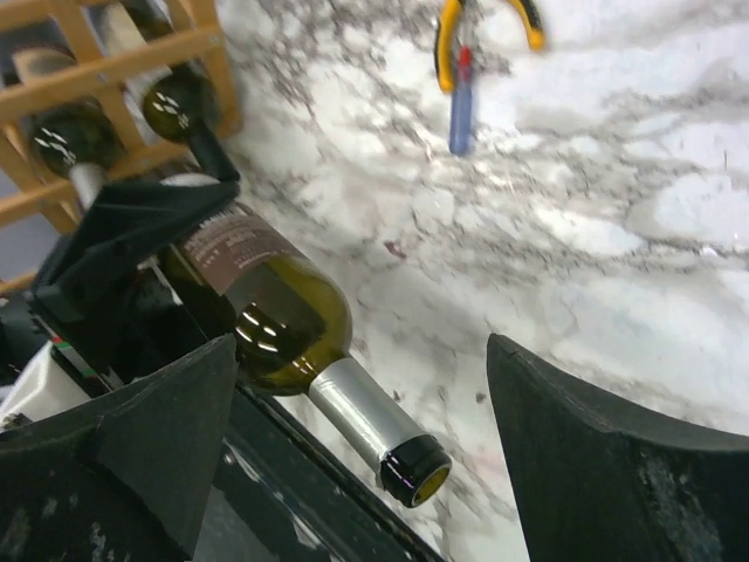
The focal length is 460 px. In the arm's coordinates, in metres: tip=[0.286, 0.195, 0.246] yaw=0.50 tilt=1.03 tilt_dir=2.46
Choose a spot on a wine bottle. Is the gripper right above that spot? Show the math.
Wine bottle: pixel (176, 94)
Going straight down, the gripper lands at: (539, 320)
Gap right in the picture ~ -0.305 m
Gap up in the picture ~ 0.218 m
Picture right, in the arm's axes = (cos(yaw), sin(yaw)) = (cos(0.50), sin(0.50)) = (0.878, 0.479)
Picture up, in the arm's axes = (-sin(yaw), cos(yaw)) = (-0.479, 0.878)
Move = gap right * picture right + gap up * picture up = -0.305 * (0.878, 0.479) + 0.218 * (-0.479, 0.878) = (-0.372, 0.045) m
Goal = tip + move = (0.286, 0.195) + (-0.372, 0.045) = (-0.086, 0.240) m
Distance to move = sqrt((-0.372)**2 + 0.045**2) = 0.375 m
Lined up (within 0.02 m)? 0.375 >= 0.02, so no
